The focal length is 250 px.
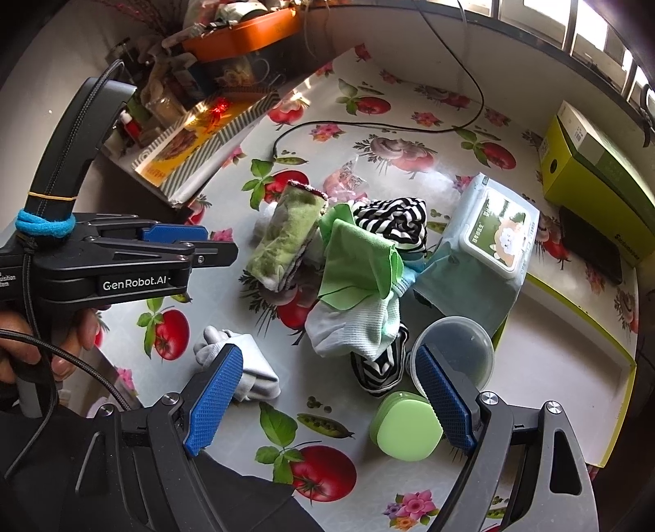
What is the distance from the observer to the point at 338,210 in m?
0.245

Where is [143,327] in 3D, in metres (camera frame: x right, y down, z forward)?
(-0.265, 0.071, 0.287)

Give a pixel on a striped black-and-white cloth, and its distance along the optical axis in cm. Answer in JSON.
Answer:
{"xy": [389, 221], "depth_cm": 21.3}

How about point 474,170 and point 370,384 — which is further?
point 474,170

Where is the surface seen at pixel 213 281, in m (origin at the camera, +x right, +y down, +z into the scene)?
(-0.143, 0.005, 0.297)

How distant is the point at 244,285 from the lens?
0.944ft

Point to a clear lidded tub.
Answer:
(463, 348)

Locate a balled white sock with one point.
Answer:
(245, 364)

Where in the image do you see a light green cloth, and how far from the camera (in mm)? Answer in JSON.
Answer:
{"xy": [355, 262], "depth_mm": 221}

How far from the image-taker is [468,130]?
341mm

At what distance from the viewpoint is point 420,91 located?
1.321 feet

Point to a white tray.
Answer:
(573, 348)

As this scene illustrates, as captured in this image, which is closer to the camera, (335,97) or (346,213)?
(346,213)

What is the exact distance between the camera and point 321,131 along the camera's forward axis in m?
0.375

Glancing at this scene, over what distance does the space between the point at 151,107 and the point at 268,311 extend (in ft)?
2.069

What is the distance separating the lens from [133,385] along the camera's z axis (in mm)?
253

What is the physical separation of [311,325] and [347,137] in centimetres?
30.3

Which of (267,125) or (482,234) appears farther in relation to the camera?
(267,125)

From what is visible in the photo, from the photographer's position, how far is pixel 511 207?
20.2 cm

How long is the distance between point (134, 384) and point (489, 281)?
0.444 meters

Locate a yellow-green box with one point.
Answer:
(594,171)

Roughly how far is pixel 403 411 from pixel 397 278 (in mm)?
107

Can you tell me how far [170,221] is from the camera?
0.361m
